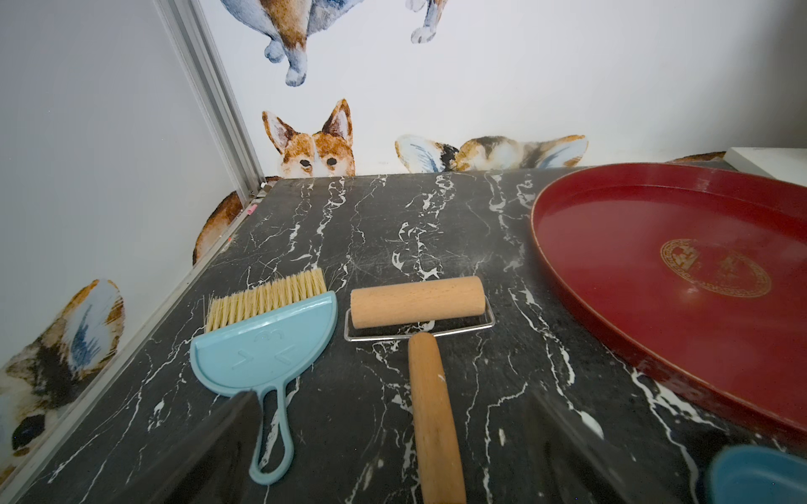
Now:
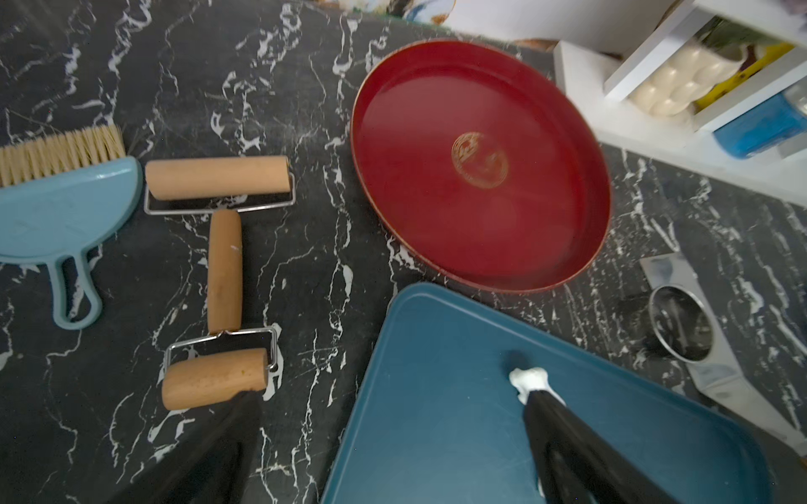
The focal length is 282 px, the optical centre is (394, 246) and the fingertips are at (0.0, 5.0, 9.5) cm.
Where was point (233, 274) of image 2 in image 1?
[447, 413]
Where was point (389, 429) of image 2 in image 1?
out of view
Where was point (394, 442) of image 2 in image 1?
out of view
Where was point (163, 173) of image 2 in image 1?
[364, 299]
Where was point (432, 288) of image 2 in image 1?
[769, 460]
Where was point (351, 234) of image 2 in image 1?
[572, 365]
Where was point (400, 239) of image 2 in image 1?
[667, 367]
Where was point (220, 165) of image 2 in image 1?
[416, 288]
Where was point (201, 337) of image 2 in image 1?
out of view
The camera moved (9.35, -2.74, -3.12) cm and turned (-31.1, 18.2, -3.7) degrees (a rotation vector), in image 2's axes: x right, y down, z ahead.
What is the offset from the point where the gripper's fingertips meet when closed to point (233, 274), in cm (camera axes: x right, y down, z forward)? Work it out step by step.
In image 1: (447, 413)
Lens distortion: small
Without the rotation = (447, 413) rotated by (31.1, -18.2, 3.7) degrees = (349, 242)
Parallax in x = 349 - 233 = 116 px
Pixels from centre = 349 - 394 = -45 px
Depth = (focal length · move right - pixels from centre · move ahead) / parallax = (282 · 9.35 - (-45) · (-3.12)) / 116 = (2636.7 - 140.4) / 116 = 2496.3 / 116 = 21.5 cm
Right of the camera ≈ -12.3 cm
Down from the camera ≈ 2.0 cm
From the fingertips = (right, down, depth) - fingertips = (-12.3, 2.0, 21.5) - (0.0, 5.0, 9.5) = (-12.3, -3.0, 12.0) cm
Between the fingers? no
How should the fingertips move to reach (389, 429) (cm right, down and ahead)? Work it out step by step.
In image 1: out of view, so can't triangulate
Depth by eye ≈ 21.9 cm
Right of the camera ≈ -0.4 cm
Down from the camera ≈ 13.4 cm
From the fingertips = (right, down, depth) - fingertips = (-0.4, 13.4, 21.9) - (0.0, 5.0, 9.5) = (-0.4, 8.4, 12.4) cm
Between the fingers? no
